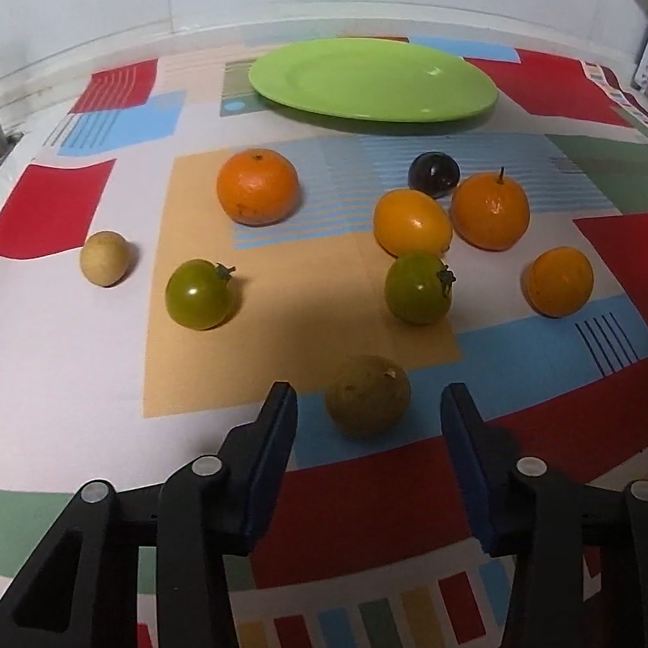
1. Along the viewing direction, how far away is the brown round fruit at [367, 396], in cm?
The depth is 11.6 cm.
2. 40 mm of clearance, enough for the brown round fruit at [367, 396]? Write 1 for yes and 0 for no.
1
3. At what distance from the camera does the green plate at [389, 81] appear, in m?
Maybe 0.325 m.
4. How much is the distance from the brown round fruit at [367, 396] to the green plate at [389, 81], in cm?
Approximately 30.8 cm.
